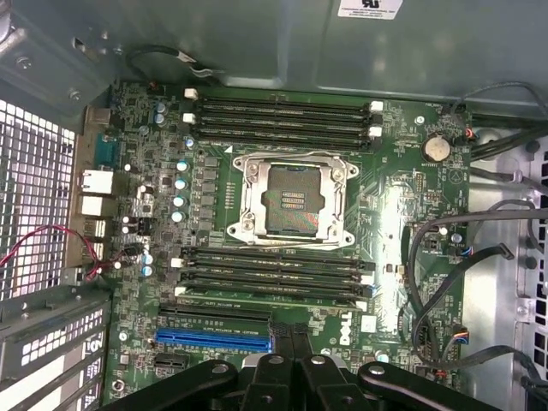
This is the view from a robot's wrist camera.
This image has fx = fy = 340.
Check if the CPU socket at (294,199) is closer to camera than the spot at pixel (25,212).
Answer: No.
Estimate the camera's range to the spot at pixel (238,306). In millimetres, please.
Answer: 277 mm.
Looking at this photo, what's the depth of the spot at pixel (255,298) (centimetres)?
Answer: 26.1 cm.
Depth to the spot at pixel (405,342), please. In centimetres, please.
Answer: 27.3 cm.
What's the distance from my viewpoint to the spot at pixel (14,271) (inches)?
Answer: 7.9 in.
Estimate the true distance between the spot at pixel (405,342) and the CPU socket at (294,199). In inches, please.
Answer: 5.8 in.
